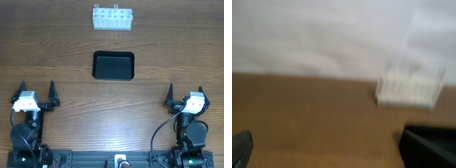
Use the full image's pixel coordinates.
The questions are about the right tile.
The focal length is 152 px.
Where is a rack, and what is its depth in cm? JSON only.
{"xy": [408, 87], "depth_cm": 45.1}
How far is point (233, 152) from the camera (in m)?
0.079
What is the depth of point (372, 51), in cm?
59.5
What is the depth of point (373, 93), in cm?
55.7
